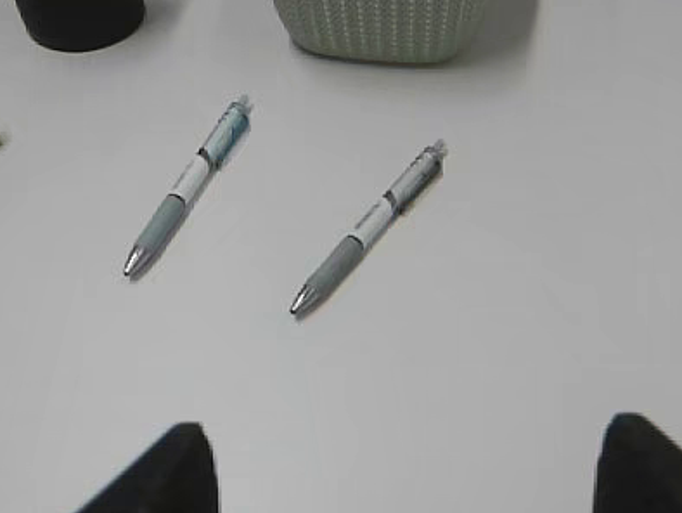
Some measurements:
The planar move that aligns the end effector with the basket @ (390, 4) is 0.004 metres to the left and 0.028 metres up.
The approach-axis offset between the TCP and the basket @ (390, 4) is 0.432 metres.
